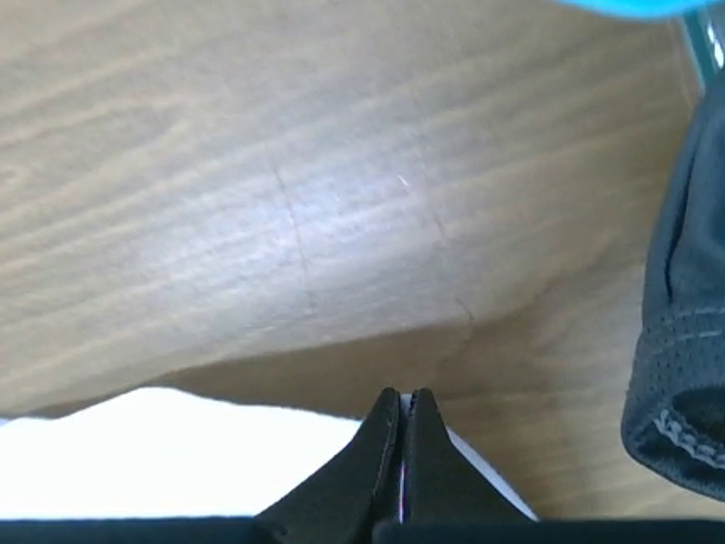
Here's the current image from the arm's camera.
Depth of the white cloth @ column 110, row 452 from the viewer? (Unit: metres) Just the number. 0.252
How far away from the viewer does the surface at column 306, row 337 sit? (Unit: metres) Just the number. 0.216
How far away from the viewer does the surface at column 365, row 231 sit? (Unit: metres) Just the number. 0.202
what depth is the surface at column 572, row 74 at
(Unit: metres) Just the number. 0.174
Which of the surface at column 128, row 499 and the surface at column 645, row 120 is the camera farther from? surface at column 128, row 499
What is the depth value of the surface at column 162, row 369? (Unit: metres) Just the number. 0.236
